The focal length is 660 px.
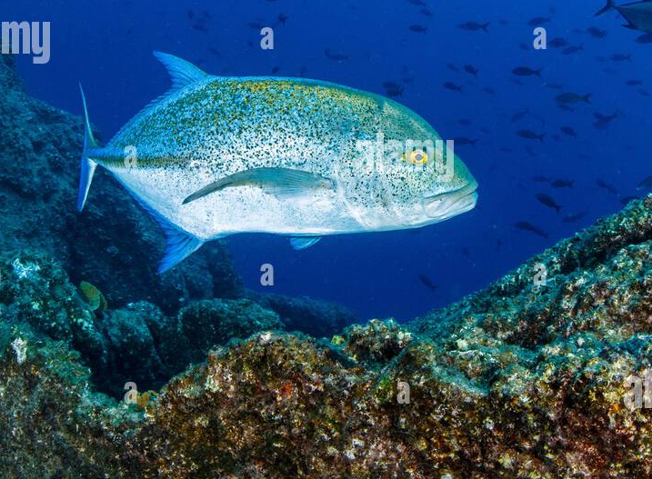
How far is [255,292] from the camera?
1600 centimetres

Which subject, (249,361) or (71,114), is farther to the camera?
(71,114)

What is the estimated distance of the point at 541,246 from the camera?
61104 millimetres

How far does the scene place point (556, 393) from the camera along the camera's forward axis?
76.8 inches

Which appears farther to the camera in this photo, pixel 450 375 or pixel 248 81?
pixel 248 81

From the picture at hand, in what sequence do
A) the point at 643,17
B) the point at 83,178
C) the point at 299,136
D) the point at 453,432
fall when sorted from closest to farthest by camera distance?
the point at 453,432
the point at 299,136
the point at 83,178
the point at 643,17

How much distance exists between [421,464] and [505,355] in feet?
1.46

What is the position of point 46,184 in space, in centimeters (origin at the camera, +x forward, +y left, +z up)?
(1067, 424, 88)

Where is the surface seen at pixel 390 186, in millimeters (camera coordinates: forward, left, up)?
(2889, -290, 235)

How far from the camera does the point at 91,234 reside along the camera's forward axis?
36.1 ft

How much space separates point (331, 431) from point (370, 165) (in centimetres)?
116

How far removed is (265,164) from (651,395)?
6.08ft

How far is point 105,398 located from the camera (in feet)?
9.40

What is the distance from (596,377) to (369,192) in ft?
4.37

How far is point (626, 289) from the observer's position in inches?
97.7

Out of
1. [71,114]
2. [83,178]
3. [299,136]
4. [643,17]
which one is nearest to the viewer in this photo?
[299,136]

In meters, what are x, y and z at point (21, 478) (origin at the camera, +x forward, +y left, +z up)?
(3.30, 1.38, -1.09)

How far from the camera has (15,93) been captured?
37.5 feet

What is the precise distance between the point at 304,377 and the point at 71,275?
356 inches

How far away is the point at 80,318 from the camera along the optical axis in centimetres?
491

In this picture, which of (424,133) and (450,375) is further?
(424,133)

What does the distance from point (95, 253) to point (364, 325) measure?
9.04 meters

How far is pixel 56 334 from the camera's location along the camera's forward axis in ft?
15.4
